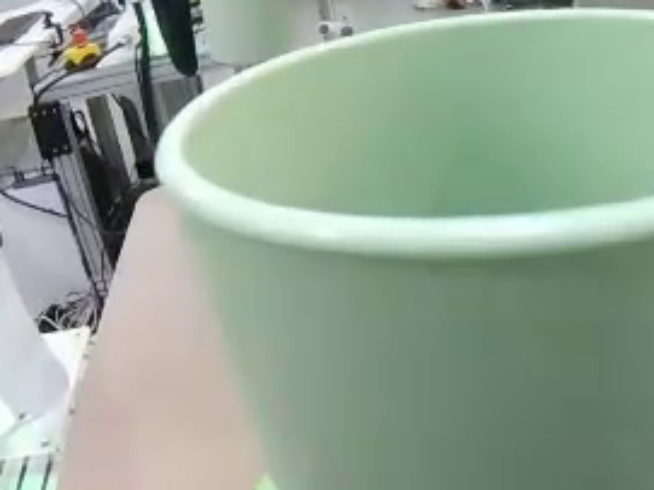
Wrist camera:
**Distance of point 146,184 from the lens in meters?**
3.00 meters from the camera.

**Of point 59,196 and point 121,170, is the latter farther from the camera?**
Yes.

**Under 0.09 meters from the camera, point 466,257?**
Yes.

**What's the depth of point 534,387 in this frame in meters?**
I'd estimate 0.07 meters.

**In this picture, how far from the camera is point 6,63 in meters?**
Estimated at 2.34 meters.

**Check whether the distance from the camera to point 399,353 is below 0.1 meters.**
Yes.

